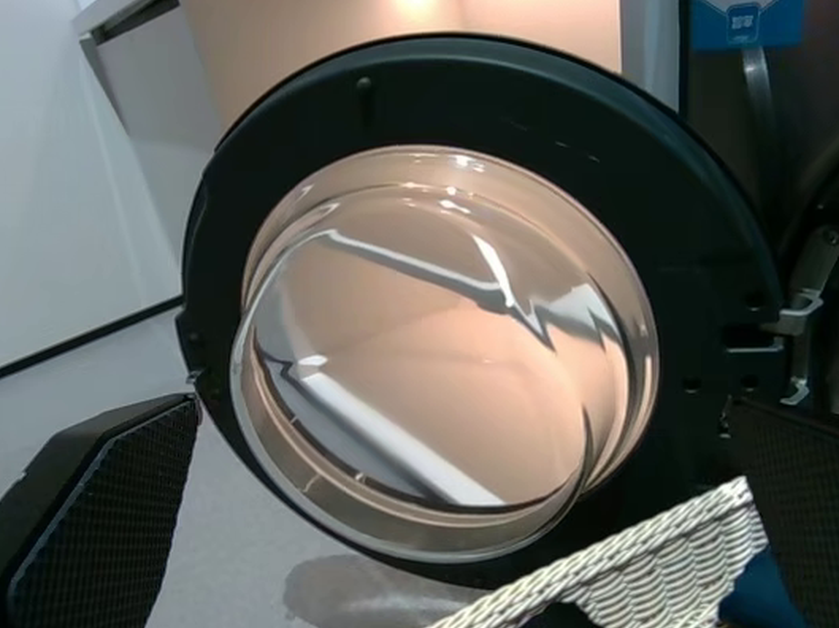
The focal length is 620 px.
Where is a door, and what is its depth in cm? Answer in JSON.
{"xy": [444, 349], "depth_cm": 38.5}
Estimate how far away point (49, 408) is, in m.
1.458
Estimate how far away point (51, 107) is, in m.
1.498
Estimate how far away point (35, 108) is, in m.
1.486
